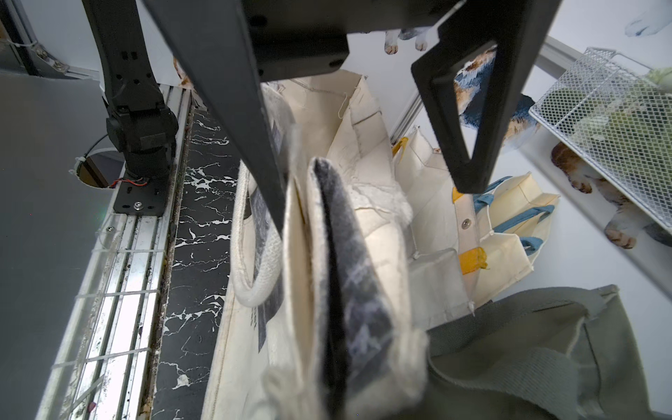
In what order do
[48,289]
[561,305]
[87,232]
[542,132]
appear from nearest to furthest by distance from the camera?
[561,305]
[48,289]
[87,232]
[542,132]

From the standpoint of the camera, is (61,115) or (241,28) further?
(61,115)

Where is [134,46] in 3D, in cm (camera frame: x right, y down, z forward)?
(-24.4, -19.8, 29.9)

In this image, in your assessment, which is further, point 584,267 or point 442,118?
point 584,267

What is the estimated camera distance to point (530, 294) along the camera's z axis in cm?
23.2

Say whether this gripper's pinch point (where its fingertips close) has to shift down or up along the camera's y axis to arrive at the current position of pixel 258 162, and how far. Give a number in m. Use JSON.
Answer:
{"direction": "up", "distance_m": 0.066}

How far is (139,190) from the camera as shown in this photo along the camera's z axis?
16.64 inches

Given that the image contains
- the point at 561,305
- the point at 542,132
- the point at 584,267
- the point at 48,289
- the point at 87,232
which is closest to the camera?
the point at 561,305

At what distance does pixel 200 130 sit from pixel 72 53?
0.31 meters

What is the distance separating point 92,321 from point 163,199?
198 mm

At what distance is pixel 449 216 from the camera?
1.257ft

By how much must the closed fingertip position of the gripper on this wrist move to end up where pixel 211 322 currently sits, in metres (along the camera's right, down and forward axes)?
(-0.176, 0.101, 0.256)

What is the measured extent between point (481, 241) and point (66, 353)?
0.54 m

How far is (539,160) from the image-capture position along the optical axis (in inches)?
21.19

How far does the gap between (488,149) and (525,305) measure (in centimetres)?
20.6

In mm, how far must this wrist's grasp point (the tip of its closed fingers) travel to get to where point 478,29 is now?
133

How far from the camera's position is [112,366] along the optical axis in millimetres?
288

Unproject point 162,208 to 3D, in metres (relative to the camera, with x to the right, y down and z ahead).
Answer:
(-0.291, -0.007, 0.419)

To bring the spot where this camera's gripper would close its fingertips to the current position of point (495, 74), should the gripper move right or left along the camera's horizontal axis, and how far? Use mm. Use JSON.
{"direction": "right", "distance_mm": 62}

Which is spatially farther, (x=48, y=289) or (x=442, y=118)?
(x=48, y=289)

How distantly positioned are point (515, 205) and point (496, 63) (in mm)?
538

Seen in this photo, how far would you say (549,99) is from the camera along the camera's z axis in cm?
42.7

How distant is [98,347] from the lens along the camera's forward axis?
0.29 metres

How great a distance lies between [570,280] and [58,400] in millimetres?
832

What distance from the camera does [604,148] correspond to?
0.37 meters

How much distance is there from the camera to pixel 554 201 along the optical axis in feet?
1.52

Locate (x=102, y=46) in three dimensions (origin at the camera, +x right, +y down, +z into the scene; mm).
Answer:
(-267, -185, 279)
